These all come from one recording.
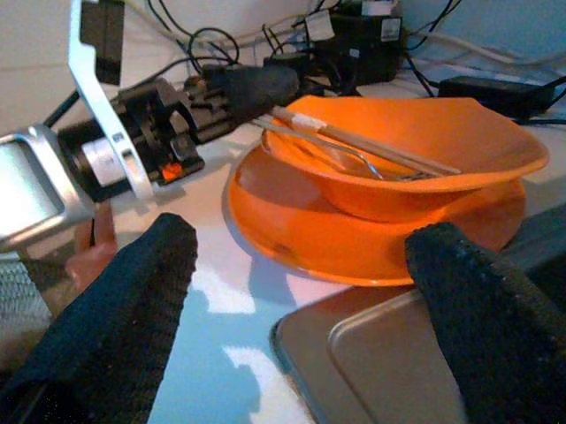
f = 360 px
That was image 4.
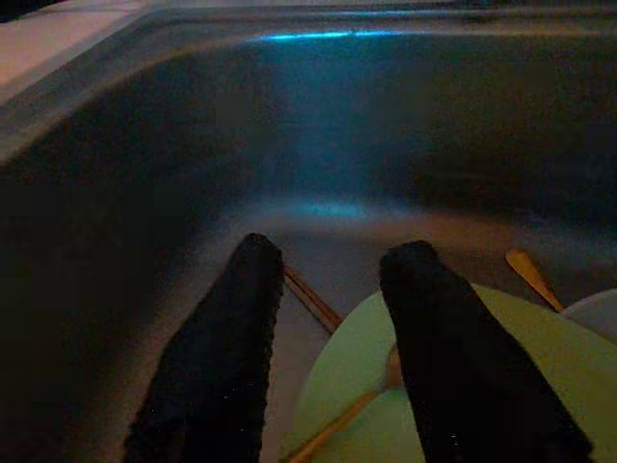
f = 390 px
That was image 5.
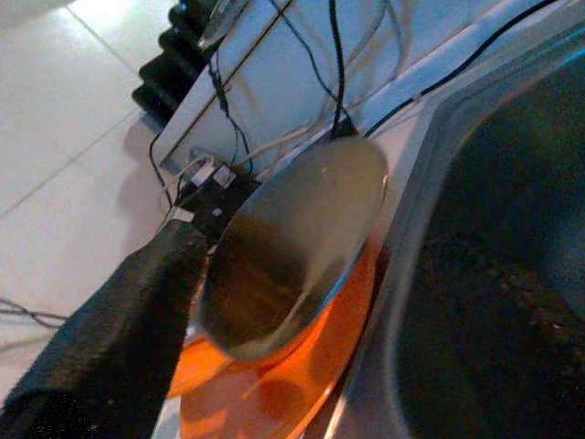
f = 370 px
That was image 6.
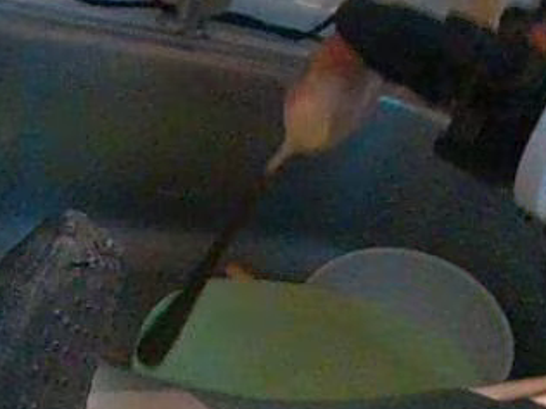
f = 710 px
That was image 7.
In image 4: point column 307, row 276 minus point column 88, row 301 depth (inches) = 6.1
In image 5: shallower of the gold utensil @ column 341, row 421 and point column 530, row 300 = gold utensil @ column 341, row 421
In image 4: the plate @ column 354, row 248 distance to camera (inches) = 9.1
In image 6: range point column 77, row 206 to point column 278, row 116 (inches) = 18.4
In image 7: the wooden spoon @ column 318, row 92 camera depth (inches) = 9.7
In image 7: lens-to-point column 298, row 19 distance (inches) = 24.8
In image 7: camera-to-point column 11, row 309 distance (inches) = 2.8
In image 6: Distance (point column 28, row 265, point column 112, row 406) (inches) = 30.5
